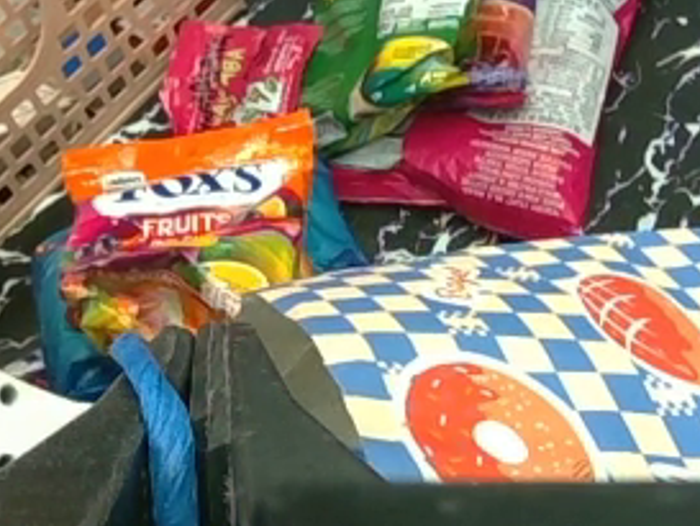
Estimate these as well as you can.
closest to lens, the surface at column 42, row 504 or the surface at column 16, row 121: The surface at column 42, row 504.
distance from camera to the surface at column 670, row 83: 24 inches.
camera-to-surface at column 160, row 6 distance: 25 inches.
